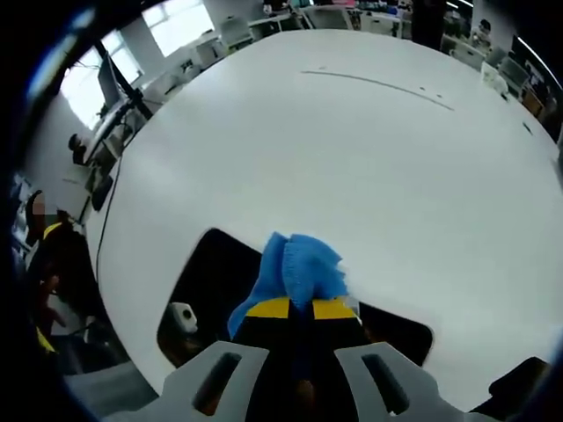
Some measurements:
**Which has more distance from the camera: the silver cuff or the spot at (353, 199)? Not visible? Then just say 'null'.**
null

**farther from camera: the spot at (398, 311) than the spot at (208, 207)? Write 1 for yes and 0 for no.**
0

**Estimate how far from the lens the spot at (150, 290) is.**
approximately 161 mm

**So which is further, the spot at (253, 235) or the blue cleaning cloth? Not visible? Then just say 'null'.**
the spot at (253, 235)

